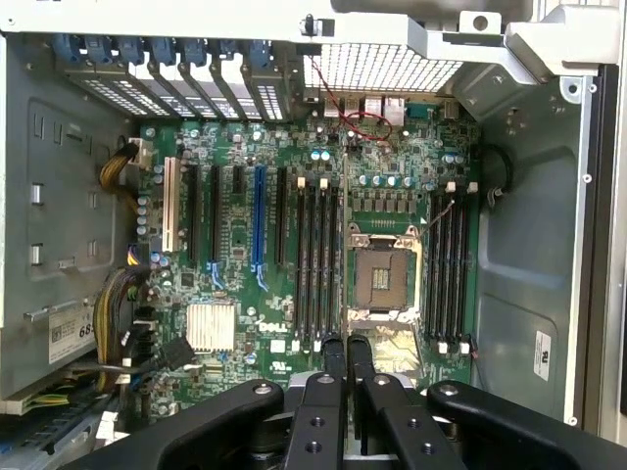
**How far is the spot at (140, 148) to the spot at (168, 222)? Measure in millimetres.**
69 mm

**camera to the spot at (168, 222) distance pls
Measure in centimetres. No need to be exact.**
35 cm

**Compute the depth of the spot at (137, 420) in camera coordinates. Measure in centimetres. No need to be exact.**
37 cm

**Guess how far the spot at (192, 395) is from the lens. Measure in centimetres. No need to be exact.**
37 cm

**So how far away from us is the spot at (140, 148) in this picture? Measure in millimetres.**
338 mm

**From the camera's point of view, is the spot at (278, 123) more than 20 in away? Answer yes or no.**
No

